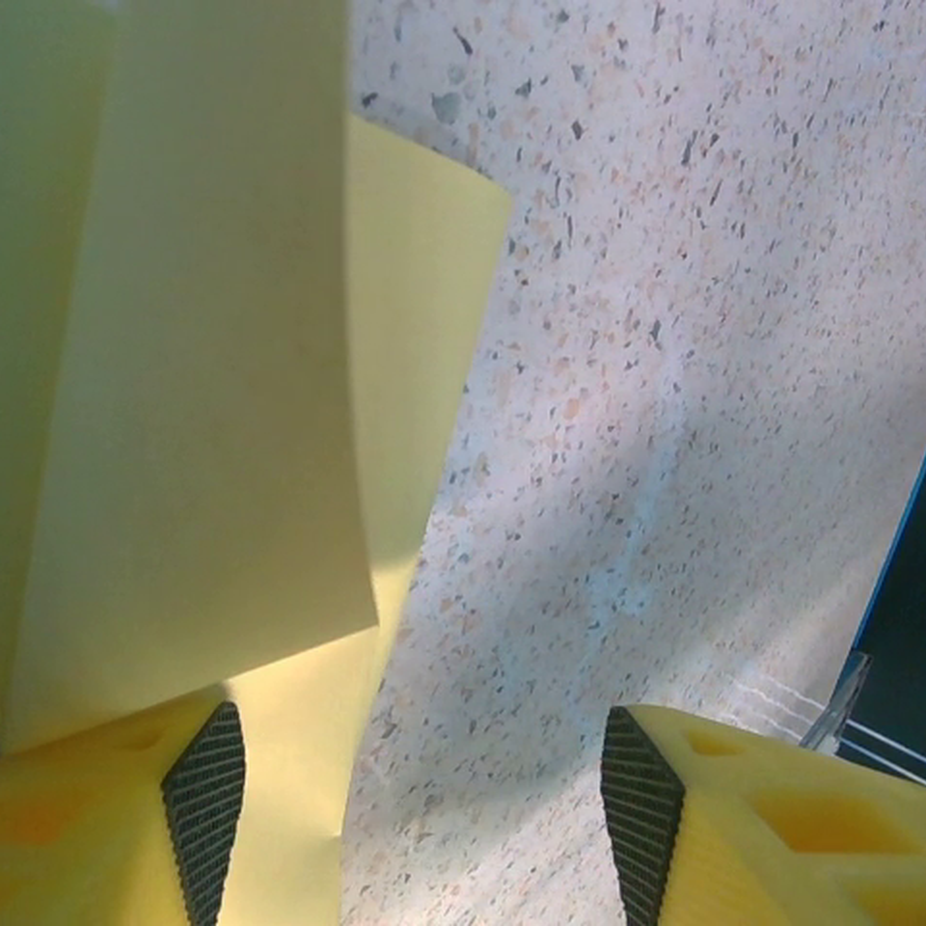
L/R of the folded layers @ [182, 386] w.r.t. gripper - Left
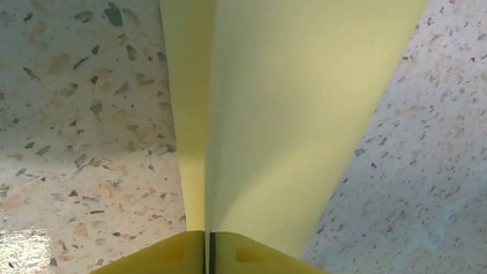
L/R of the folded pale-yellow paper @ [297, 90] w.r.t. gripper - Right
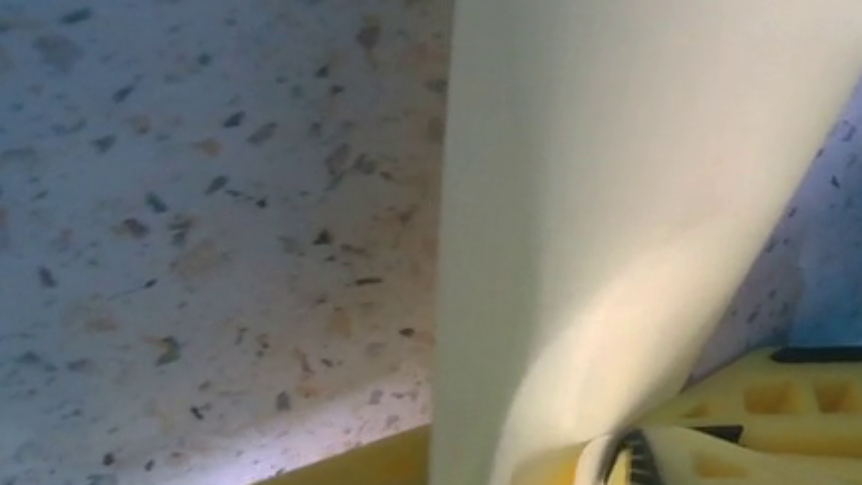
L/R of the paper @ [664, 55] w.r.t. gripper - Right
